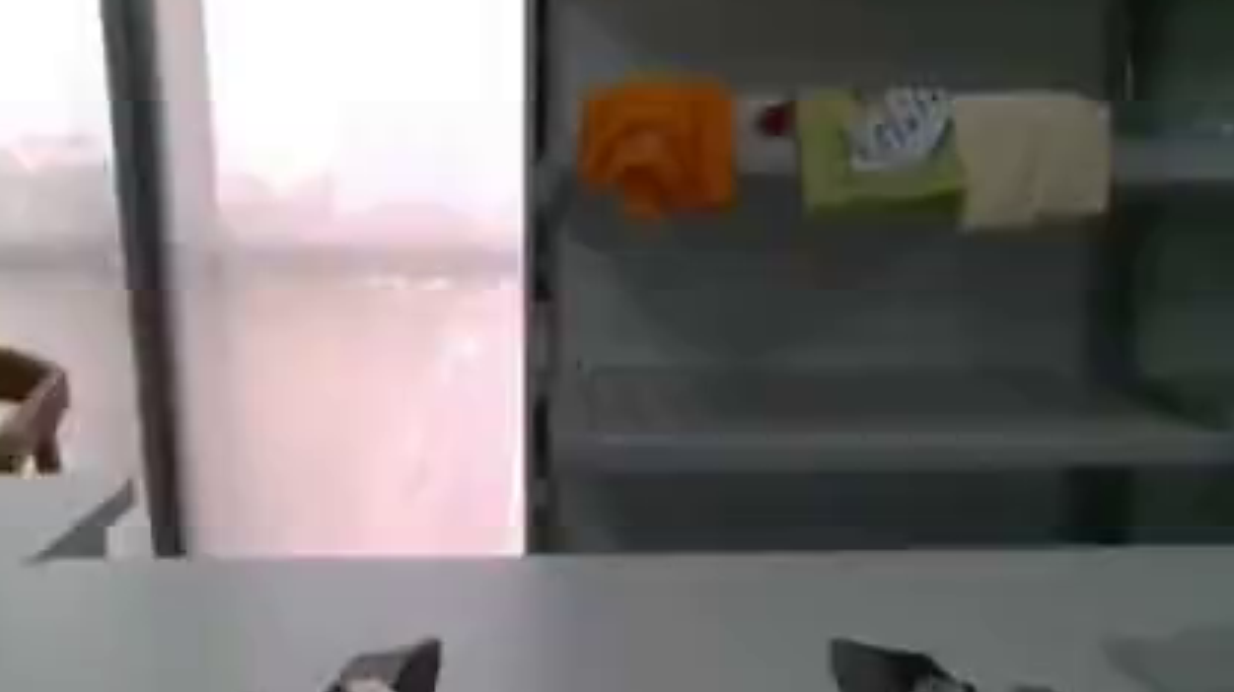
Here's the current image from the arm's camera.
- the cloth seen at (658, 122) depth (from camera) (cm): 112.8
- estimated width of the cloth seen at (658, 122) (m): 0.177
